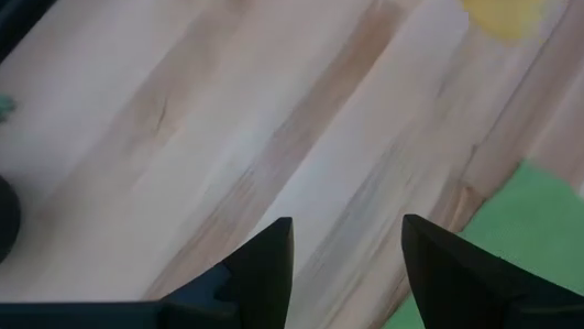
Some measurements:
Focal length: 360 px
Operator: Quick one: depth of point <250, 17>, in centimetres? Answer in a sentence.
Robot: From the lens, point <250, 17> is about 27.4 cm away.
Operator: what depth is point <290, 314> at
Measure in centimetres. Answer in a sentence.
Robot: Point <290, 314> has a depth from the camera of 24.1 cm.
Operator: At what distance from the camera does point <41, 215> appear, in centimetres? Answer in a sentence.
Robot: Seen from the camera, point <41, 215> lies at a depth of 25.9 cm.
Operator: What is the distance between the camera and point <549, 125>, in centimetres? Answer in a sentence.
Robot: The camera sees point <549, 125> at a depth of 25.1 cm.
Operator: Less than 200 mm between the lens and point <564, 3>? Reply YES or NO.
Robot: NO
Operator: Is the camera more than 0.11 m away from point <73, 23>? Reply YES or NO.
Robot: YES
